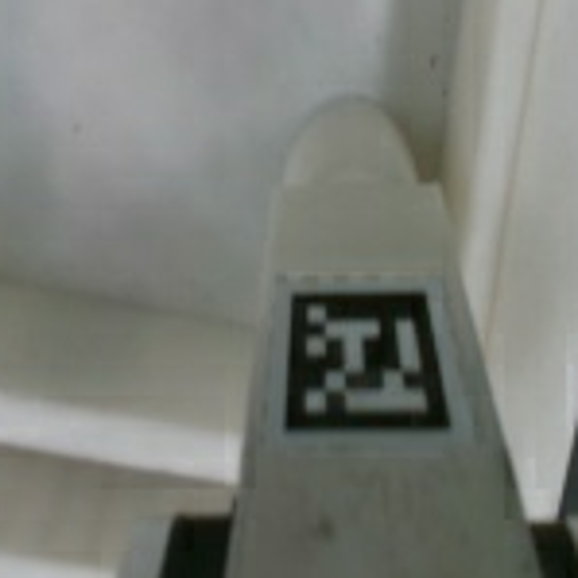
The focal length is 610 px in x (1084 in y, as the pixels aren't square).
Point x=172, y=354 sits 14 centimeters from the camera.
For point x=95, y=320 versus point x=568, y=316, closer to the camera is point x=568, y=316.
From where the picture was taken, point x=215, y=21 is about 13 centimeters away.
In the real scene, point x=234, y=389 and point x=335, y=48 are separated by 5 centimeters, point to point.
The estimated depth of point x=335, y=48 from the camera is 13 centimeters.
Point x=234, y=389 appears at a camera distance of 14 centimeters.
The distance from the camera to point x=316, y=40 is 13 centimeters.
